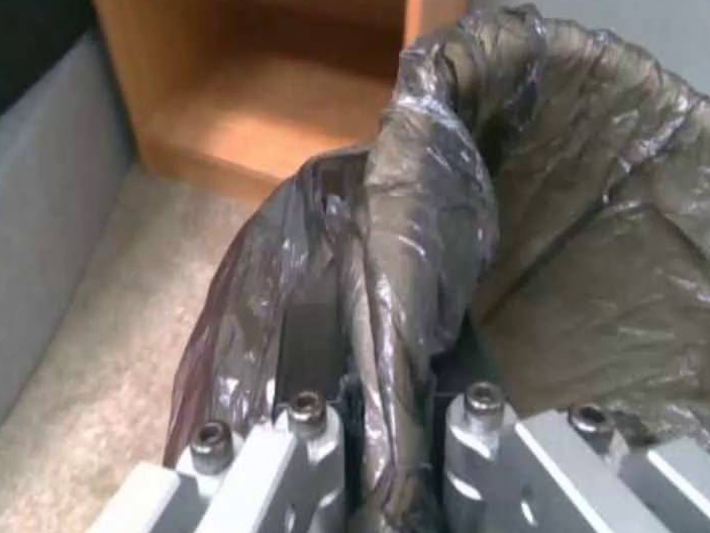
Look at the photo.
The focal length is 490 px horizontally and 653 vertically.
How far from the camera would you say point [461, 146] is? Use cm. Approximately 14.3 centimeters.
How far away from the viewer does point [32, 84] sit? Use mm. 529 millimeters from the camera.
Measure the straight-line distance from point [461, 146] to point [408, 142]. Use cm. 1.6 centimeters
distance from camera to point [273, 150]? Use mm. It's 685 millimeters away.
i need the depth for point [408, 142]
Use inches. The camera is 5.5 inches from point [408, 142].
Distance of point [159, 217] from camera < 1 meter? Yes
